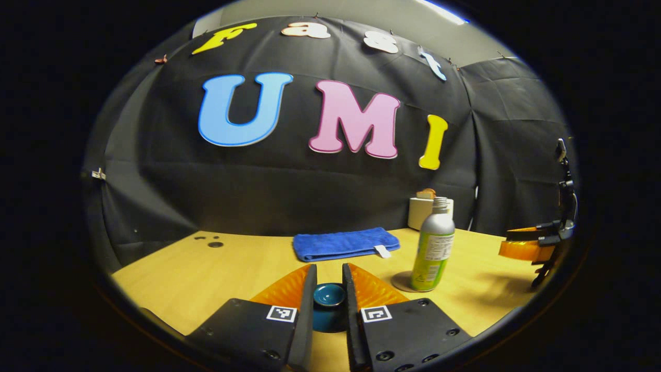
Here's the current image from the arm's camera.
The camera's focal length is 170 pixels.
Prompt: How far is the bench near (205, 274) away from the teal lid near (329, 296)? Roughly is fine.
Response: Somewhere around 322 millimetres.

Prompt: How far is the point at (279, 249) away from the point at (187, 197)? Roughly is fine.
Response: Somewhere around 411 millimetres.

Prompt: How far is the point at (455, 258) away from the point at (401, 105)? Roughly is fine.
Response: Somewhere around 686 millimetres.

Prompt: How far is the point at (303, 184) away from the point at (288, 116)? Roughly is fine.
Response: Somewhere around 273 millimetres.

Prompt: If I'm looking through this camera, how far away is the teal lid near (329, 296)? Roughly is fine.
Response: It's about 96 millimetres away.

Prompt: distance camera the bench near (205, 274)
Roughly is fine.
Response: Estimated at 230 millimetres.

